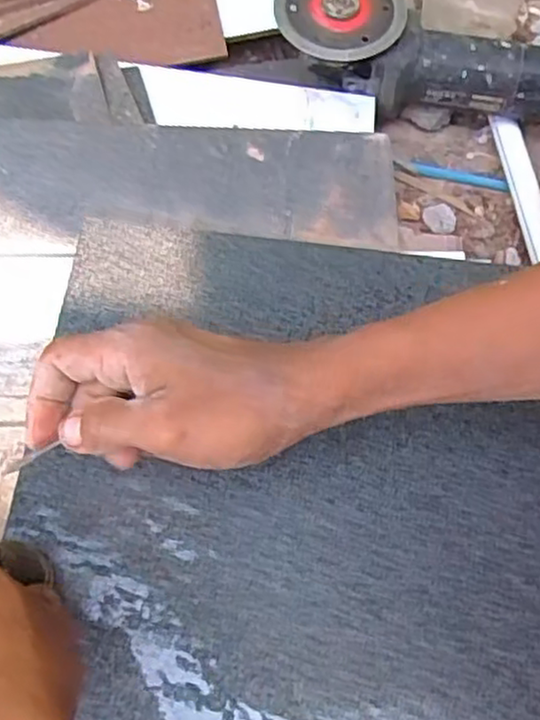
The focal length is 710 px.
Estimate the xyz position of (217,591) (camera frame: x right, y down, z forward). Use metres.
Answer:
(-0.025, 0.112, 0.351)

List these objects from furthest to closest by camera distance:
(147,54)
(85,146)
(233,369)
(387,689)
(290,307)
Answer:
1. (147,54)
2. (85,146)
3. (290,307)
4. (387,689)
5. (233,369)

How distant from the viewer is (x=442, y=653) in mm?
344

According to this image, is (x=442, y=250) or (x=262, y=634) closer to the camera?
(x=262, y=634)

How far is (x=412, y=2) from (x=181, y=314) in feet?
1.647

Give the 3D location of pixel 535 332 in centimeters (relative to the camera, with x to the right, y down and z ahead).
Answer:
(10.9, -1.2, 29.2)

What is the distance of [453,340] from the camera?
0.978 ft

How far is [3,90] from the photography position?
50.4 centimetres

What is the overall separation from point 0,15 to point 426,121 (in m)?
0.360

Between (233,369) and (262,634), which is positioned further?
(262,634)

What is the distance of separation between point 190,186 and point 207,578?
271 millimetres

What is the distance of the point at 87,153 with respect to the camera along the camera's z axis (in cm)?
48.7

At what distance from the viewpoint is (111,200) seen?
486 mm

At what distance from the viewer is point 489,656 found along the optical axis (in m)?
0.345

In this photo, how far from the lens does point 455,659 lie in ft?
1.128

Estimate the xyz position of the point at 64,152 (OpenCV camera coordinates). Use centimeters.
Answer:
(-14.1, -14.3, 48.4)

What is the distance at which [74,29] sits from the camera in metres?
0.566

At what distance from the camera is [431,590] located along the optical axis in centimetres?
35.6

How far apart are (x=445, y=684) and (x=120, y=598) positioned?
159 mm

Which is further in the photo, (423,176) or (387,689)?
(423,176)

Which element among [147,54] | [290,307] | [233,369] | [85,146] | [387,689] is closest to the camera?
[233,369]

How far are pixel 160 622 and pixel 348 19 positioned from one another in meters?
0.437

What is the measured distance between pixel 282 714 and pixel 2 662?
15.7cm
